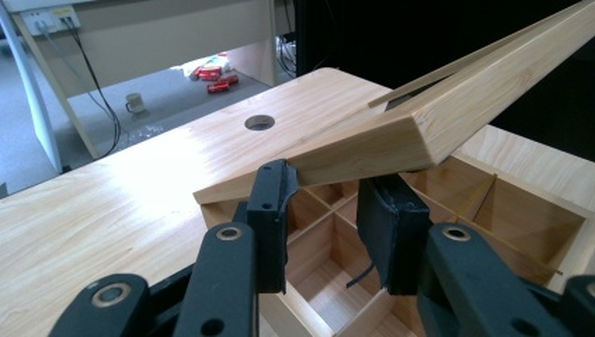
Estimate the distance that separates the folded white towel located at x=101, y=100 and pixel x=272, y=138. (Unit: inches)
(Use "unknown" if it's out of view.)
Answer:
unknown
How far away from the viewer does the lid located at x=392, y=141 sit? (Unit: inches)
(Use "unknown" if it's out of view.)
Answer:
2.9
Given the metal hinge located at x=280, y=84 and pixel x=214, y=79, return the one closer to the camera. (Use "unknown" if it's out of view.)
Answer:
unknown
